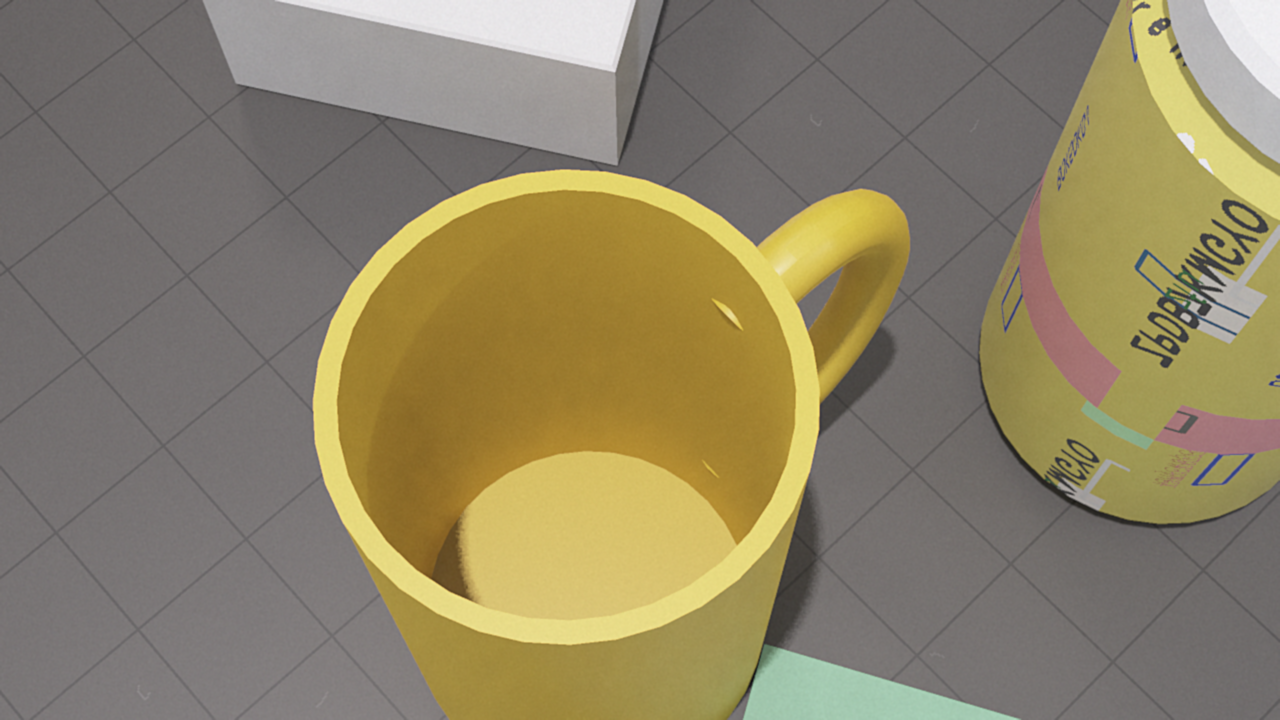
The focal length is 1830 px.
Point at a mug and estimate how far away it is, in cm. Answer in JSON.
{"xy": [590, 434], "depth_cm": 34.0}
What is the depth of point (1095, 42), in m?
0.388
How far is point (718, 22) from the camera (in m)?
0.389
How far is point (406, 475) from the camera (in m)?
0.297
